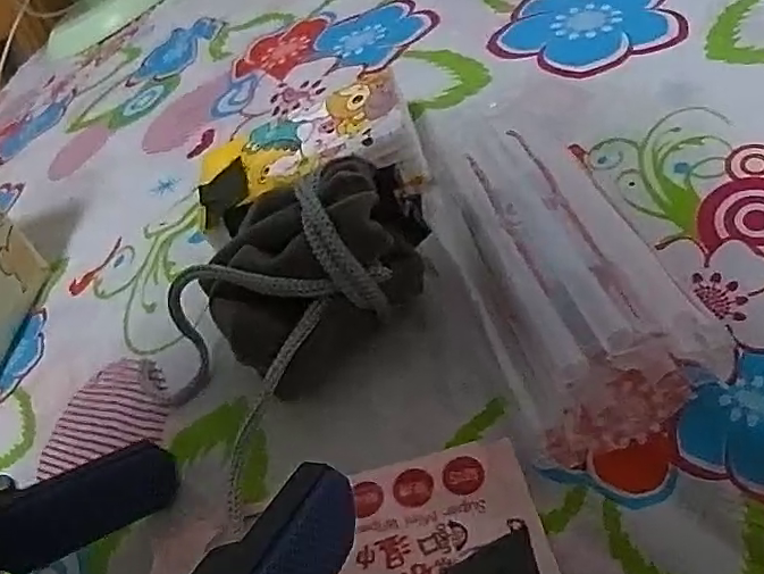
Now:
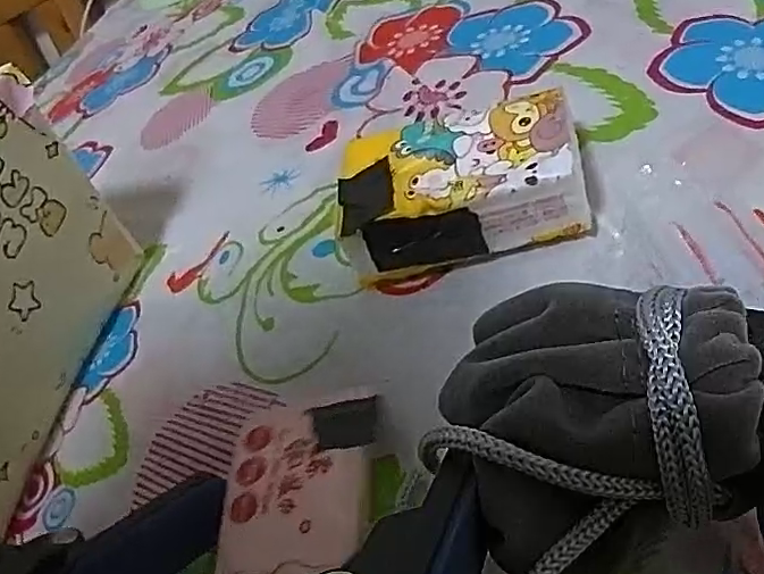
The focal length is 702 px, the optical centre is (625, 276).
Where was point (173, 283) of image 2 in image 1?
[73, 287]
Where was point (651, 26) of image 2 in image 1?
[493, 8]
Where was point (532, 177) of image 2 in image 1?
[368, 141]
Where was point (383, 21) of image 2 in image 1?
[259, 39]
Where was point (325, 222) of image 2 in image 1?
[196, 216]
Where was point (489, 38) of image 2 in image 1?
[351, 39]
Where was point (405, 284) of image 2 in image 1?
hidden
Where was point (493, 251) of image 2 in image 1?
hidden
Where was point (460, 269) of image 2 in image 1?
hidden
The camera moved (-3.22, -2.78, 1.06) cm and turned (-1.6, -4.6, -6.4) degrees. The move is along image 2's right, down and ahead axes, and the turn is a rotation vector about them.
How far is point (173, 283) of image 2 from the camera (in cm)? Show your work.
Match in image 1: (73, 287)
Lens distortion: too large to triangulate
Depth ≈ 21.9 cm
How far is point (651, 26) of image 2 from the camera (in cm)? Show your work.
Match in image 1: (493, 8)
Lens distortion: too large to triangulate
Depth ≈ 28.8 cm
